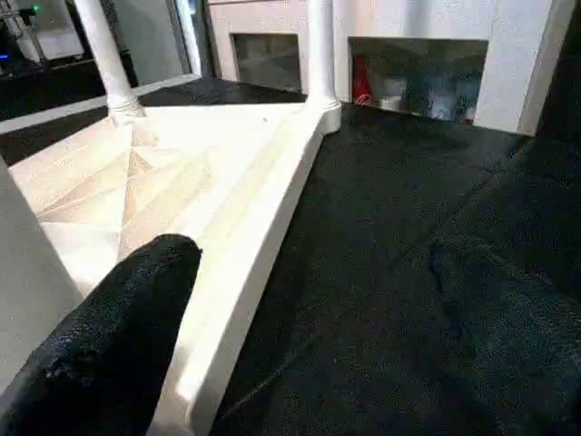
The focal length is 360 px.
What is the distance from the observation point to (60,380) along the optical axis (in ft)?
0.17

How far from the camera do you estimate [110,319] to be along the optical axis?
6.1 centimetres

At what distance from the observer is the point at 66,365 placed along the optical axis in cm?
5.3

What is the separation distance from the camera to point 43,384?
50 mm

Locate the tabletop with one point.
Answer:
[154,173]
